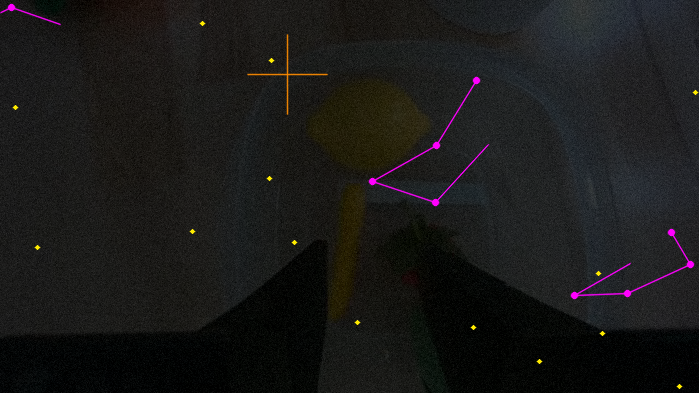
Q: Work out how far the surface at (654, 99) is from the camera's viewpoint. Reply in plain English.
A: Somewhere near 238 millimetres.
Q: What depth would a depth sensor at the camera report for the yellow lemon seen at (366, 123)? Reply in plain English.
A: Roughly 153 millimetres.
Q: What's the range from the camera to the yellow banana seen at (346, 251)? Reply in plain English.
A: 176 millimetres.
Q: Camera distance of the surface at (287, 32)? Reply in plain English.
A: 201 millimetres, roughly.
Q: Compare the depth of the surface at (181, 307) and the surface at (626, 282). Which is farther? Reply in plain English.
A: That would be the surface at (626, 282).
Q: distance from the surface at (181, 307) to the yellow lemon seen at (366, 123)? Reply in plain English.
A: 123 millimetres or so.
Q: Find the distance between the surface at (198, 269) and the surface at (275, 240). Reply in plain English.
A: I get 40 millimetres.
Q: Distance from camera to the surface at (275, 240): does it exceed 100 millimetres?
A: yep
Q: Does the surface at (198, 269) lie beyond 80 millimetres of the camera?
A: yep
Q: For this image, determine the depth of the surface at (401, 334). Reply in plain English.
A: It's roughly 184 millimetres from the lens.
